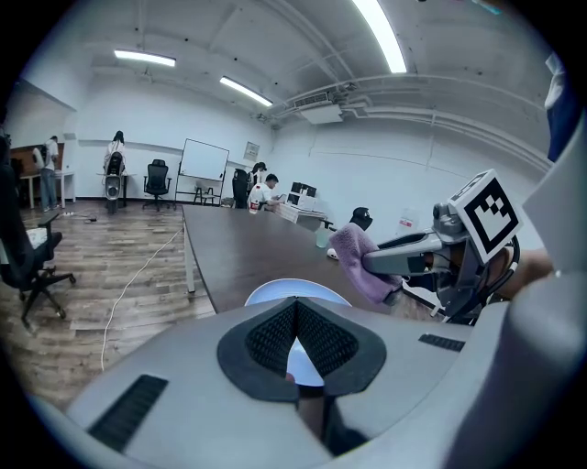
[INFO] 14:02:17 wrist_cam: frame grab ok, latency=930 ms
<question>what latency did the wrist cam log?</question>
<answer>The logged latency was 930 ms.</answer>
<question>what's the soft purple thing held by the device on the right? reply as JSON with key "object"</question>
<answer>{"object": "cloth"}</answer>
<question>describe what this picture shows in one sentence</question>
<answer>A fisheye wrist view of a gripper over a pale blue plate on a dark table, with a second gripper holding a purple cloth on the right and people, office chairs and a whiteboard in the room behind.</answer>
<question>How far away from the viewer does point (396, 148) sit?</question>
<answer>approximately 2.10 metres</answer>
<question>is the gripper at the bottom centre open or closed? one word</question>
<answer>Open</answer>
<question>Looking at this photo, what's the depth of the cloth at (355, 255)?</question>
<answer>approximately 0.17 metres</answer>
